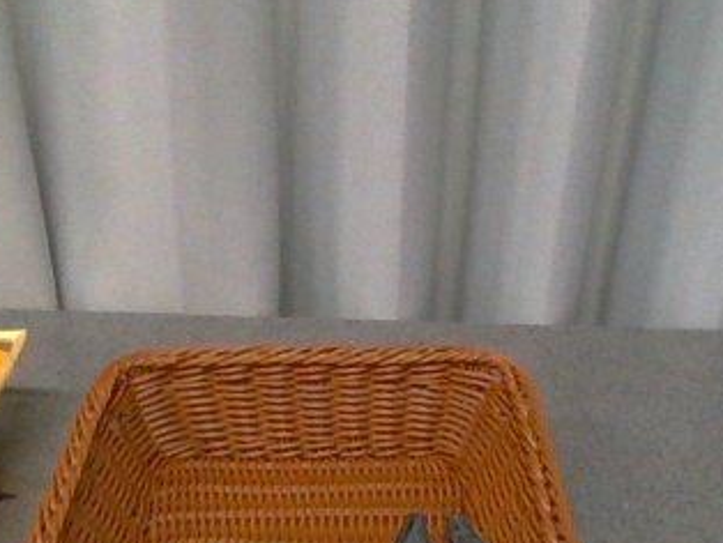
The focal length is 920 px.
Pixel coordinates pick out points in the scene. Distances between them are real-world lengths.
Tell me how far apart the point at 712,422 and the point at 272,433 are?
0.287 metres

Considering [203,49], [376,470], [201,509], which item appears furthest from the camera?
[203,49]

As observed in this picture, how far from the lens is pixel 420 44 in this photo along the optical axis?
24.13 inches

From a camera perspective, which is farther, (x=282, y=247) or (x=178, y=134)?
(x=282, y=247)

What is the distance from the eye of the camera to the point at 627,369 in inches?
25.70

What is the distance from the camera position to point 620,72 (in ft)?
2.108

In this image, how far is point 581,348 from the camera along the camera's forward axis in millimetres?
679

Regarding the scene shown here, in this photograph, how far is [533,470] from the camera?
0.440 meters

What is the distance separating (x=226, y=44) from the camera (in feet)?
2.001

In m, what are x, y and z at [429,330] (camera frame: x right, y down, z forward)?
(0.051, 0.046, 0.702)

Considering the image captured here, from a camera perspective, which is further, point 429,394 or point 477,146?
point 477,146

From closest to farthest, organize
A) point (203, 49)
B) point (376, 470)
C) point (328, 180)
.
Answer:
point (376, 470) < point (203, 49) < point (328, 180)

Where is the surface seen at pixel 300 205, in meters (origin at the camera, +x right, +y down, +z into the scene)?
(-0.046, -0.048, 0.689)

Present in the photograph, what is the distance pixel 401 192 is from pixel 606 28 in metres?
0.172

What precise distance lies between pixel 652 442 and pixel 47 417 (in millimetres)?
384

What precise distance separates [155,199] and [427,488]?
0.978 feet

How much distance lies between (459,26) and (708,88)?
17.4 centimetres

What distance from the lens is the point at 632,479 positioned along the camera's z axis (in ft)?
1.765

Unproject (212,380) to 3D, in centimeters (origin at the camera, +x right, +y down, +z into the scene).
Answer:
(-8.6, 6.3, 52.4)

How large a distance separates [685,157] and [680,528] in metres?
0.281

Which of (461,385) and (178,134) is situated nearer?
(461,385)

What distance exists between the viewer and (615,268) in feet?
2.360

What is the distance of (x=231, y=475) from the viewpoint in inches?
20.18
